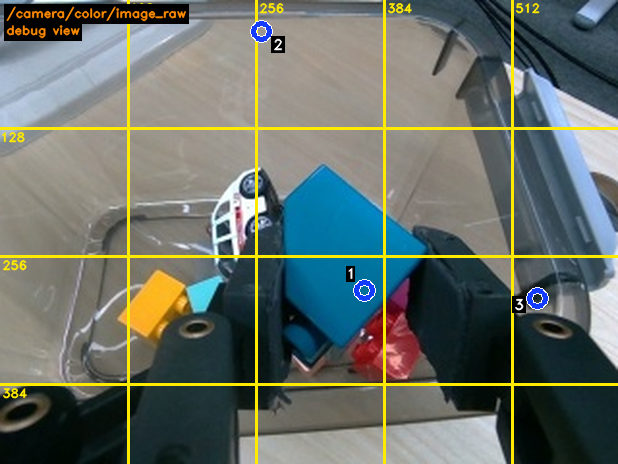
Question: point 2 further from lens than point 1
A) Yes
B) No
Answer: A

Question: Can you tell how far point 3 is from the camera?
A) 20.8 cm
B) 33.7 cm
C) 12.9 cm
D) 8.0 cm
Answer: C

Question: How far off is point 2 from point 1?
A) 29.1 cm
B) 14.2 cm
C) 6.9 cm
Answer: B

